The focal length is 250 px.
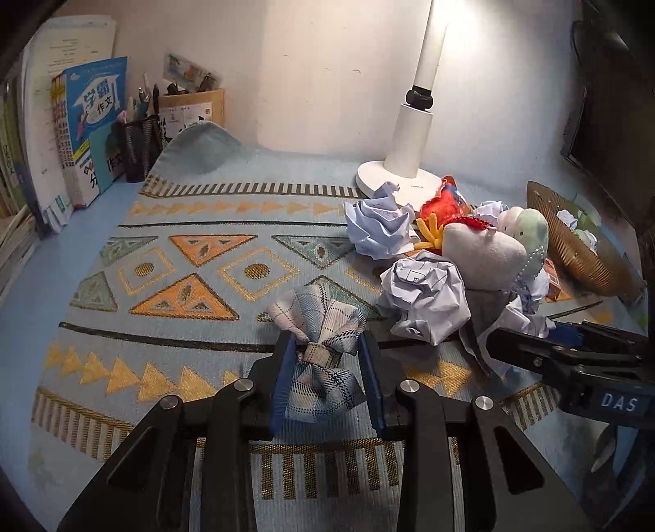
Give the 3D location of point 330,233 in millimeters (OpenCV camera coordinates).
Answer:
(5, -37, 234)

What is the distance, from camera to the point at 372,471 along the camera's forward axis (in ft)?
0.32

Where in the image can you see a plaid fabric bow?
(321,351)

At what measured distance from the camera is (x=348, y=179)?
0.33 meters

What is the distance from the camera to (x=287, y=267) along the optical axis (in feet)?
0.64

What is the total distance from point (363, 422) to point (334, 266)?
12.2cm

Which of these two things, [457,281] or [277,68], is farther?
[277,68]

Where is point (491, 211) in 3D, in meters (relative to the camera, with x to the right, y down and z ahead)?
(0.191, -0.071, 0.237)

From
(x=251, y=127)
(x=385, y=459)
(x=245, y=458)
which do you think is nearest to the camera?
(x=245, y=458)

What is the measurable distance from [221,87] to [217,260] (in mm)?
290

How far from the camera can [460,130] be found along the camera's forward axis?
1.141 feet

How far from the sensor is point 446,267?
142 mm

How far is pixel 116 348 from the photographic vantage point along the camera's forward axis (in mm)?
121

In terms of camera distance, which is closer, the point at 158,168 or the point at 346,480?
the point at 346,480

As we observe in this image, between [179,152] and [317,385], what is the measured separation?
0.31 metres

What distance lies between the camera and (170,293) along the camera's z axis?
162 mm

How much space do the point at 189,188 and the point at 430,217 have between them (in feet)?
0.91

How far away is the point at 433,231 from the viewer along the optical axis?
183 mm
